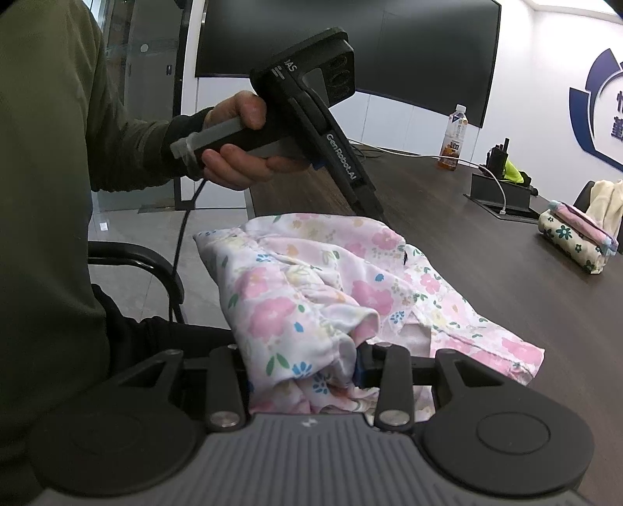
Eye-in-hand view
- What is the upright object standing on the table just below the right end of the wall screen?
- A clear plastic bottle.
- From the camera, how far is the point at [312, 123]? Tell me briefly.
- The point at [312, 123] appears at a camera distance of 18.2 cm.
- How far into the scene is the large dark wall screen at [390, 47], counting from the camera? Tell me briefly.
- The distance from the camera to the large dark wall screen at [390, 47] is 165.2 cm.
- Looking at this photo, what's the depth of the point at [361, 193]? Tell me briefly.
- Along the camera's viewing axis, the point at [361, 193] is 18.9 cm out.
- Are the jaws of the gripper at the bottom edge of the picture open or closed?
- The jaws are open.
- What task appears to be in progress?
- A person appears to be handling a piece of patterned fabric with hand-held grippers, possibly to fold it.
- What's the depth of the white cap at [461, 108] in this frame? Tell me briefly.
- Looking through the camera, the white cap at [461, 108] is about 72.2 cm away.
